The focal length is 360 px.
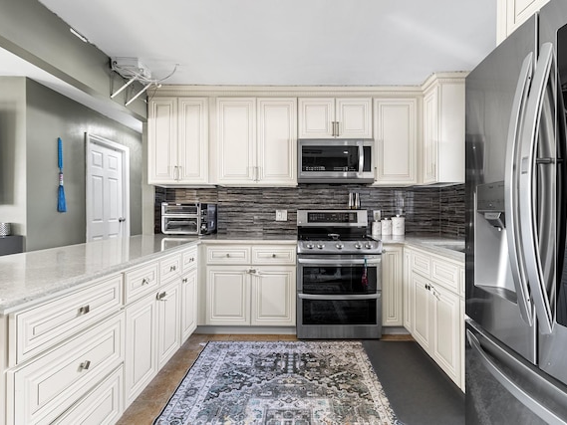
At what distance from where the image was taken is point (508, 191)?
2.85 ft

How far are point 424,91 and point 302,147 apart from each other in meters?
1.28

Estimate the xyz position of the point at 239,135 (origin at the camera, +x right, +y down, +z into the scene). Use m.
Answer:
(-0.42, -0.74, 3.48)

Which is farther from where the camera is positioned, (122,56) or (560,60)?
(122,56)

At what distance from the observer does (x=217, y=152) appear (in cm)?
350

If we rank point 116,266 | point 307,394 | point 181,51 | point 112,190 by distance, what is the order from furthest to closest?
point 112,190 > point 181,51 > point 307,394 > point 116,266

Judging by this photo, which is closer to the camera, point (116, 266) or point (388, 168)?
point (116, 266)

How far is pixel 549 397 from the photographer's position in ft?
2.68

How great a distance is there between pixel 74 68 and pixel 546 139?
271cm

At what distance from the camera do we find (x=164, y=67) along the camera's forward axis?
304cm

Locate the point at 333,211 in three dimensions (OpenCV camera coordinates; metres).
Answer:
(0.51, -0.01, 3.66)

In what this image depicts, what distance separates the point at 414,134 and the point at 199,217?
2200mm

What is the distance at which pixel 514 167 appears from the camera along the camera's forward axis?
33.7 inches

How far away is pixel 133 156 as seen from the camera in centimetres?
512

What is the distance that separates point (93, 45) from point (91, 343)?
216 centimetres

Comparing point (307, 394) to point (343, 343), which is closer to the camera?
point (307, 394)

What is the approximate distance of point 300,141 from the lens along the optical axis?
338 cm

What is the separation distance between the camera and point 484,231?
1.16m

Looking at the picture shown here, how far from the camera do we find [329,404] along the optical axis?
210 centimetres

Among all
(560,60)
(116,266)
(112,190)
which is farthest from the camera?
(112,190)

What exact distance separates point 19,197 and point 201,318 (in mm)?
1884

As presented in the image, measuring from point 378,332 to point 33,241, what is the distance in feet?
10.3

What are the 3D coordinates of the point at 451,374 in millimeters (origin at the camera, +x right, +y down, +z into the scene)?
(1044, 1006, 2200)
